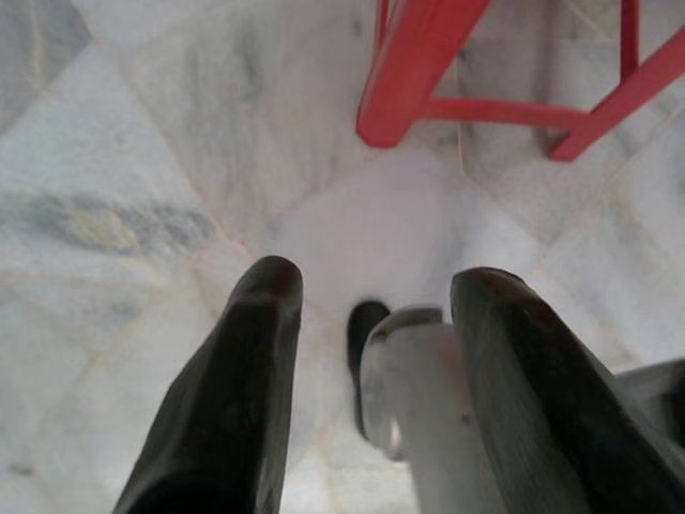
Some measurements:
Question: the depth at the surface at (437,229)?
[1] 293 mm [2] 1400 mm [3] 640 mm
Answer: 3

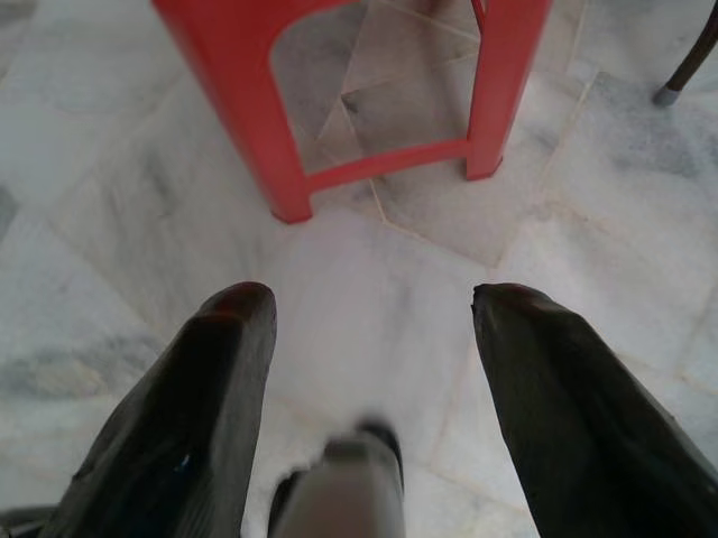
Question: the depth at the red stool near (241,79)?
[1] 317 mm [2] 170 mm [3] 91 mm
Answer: 1

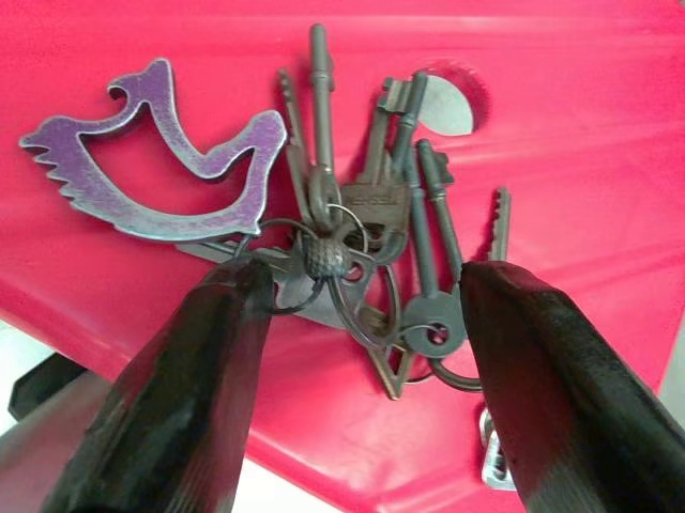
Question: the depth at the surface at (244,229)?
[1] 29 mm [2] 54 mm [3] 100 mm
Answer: 3

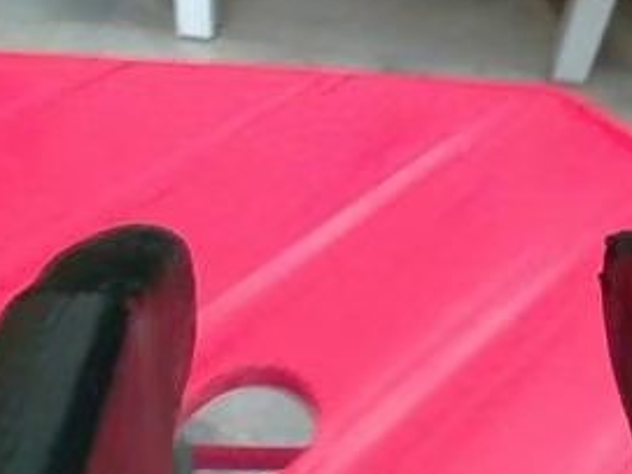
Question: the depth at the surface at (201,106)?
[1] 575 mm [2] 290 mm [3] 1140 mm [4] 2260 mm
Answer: 2

